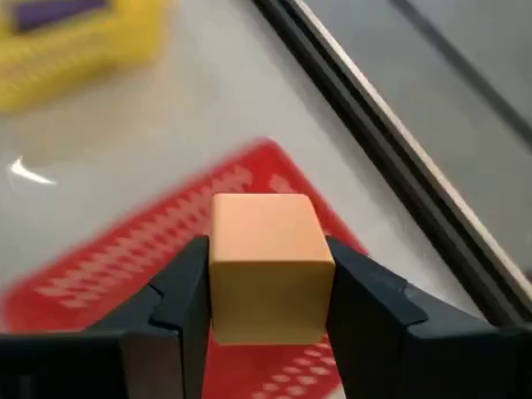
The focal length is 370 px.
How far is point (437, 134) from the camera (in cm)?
109.1
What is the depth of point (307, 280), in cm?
8.4
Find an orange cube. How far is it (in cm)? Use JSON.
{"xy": [265, 259], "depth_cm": 8.2}
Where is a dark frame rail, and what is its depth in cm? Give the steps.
Location: (389, 151)
Endpoints: (382, 174), (418, 144)
Span in the image = sqrt((418 - 382)^2 + (174 - 144)^2) = 47 px
True span ≈ 3.1 cm
Depth = focal length * true span / span in the image = 370 * 3.1 / 47 = 24.4 cm
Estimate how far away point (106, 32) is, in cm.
23.7
